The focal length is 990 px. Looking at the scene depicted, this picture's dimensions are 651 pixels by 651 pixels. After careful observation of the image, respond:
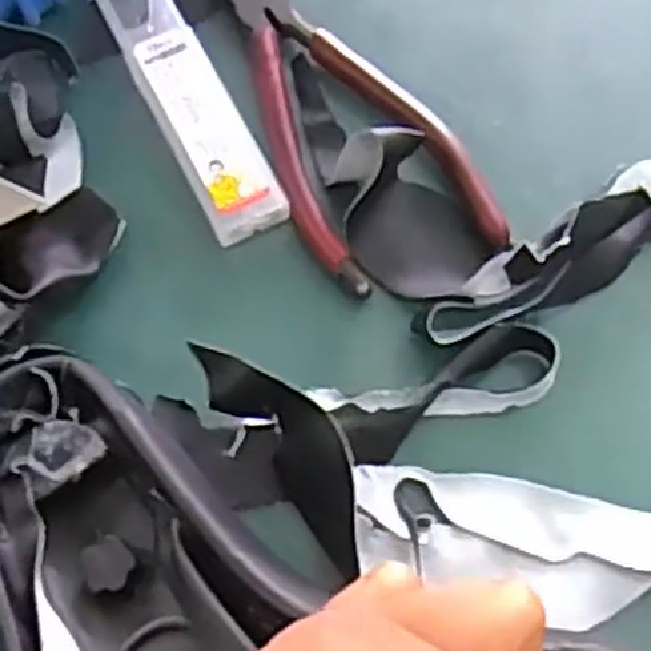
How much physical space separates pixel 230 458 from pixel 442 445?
6.2 centimetres

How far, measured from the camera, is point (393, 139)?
0.300 meters

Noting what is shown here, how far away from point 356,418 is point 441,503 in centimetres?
3.5

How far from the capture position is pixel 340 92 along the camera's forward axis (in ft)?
1.126

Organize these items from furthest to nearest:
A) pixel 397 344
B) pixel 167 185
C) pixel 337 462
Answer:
1. pixel 167 185
2. pixel 397 344
3. pixel 337 462

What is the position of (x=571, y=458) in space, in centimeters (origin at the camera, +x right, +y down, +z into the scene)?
(7.1, 3.8, 28.5)

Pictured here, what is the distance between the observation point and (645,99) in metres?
0.338

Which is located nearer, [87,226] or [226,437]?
[226,437]

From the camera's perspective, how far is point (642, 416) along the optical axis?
11.47 inches

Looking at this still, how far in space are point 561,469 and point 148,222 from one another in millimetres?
157

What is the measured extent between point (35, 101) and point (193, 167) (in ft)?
0.236

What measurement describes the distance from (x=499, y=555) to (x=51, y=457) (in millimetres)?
125

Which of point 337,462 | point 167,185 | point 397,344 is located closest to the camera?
point 337,462

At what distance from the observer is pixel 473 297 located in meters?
0.300

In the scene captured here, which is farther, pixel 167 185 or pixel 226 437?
pixel 167 185

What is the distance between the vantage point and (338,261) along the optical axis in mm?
309

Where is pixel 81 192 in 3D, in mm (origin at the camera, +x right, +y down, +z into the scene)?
(-83, -45, 337)

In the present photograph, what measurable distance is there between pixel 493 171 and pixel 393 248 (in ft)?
0.153

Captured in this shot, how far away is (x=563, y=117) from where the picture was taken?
33.9cm

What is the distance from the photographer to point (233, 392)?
27.9cm

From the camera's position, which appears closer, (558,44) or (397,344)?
(397,344)

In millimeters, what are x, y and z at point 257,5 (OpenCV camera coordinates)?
(-25, -116, 355)

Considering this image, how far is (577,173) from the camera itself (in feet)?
1.087
